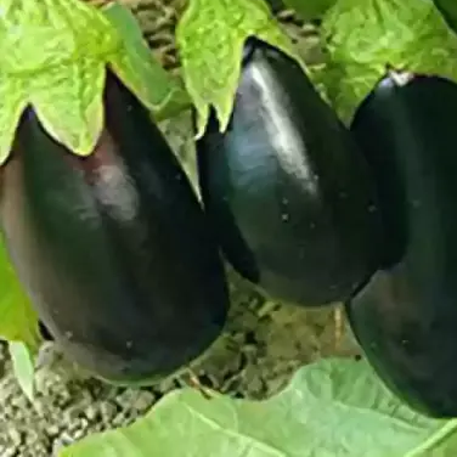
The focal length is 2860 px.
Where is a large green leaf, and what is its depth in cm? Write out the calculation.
Location: (287, 421)
Edges: (61, 453), (455, 421)
Span in the image = √((455 - 61)² + (453 - 421)²) = 395 px
Real span ≈ 17.3 cm
Depth = focal length × real span / span in the image = 2860 × 17.3 / 395 = 125.3 cm
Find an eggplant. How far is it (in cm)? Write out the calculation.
Location: (444, 248)
Edges: (427, 75), (456, 416)
Span in the image = √((456 - 427)² + (416 - 75)²) = 342 px
Real span ≈ 13.5 cm
Depth = focal length × real span / span in the image = 2860 × 13.5 / 342 = 112.9 cm
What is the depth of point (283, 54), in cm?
111.0
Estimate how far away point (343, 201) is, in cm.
108.4
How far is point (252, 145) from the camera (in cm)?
108.6
